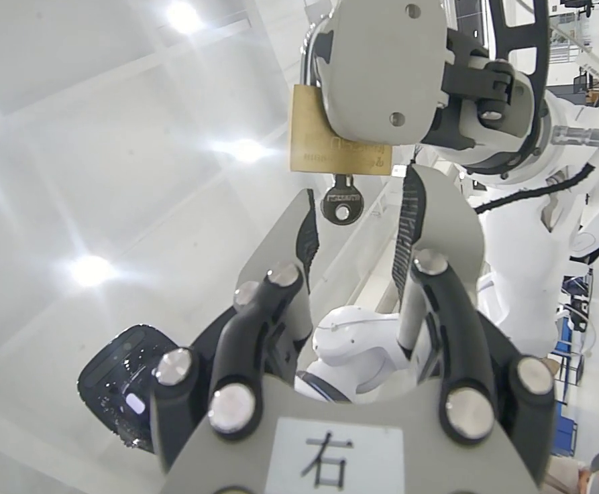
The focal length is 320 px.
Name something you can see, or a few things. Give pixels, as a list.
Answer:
- key (341, 202)
- lock (336, 141)

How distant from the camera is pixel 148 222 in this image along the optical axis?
15.016ft

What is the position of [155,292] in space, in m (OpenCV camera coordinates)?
(-1.972, 0.615, 4.870)

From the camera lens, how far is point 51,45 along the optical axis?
3.31 meters

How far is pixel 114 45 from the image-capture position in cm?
369.3

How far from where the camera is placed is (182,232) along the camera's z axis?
4893mm

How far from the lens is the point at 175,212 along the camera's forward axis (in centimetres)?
473.3

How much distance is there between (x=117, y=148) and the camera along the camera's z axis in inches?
161.62

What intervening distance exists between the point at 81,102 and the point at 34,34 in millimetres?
802

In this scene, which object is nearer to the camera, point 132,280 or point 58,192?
point 58,192

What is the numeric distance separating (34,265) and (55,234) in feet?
1.28

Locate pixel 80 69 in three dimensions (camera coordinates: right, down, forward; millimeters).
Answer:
(-2525, -2011, 3573)

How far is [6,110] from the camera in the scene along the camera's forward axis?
3.24m

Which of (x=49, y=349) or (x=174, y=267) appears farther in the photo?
(x=174, y=267)

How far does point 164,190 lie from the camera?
4592mm

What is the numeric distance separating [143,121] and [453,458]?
4.89 meters

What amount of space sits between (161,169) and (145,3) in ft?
7.00
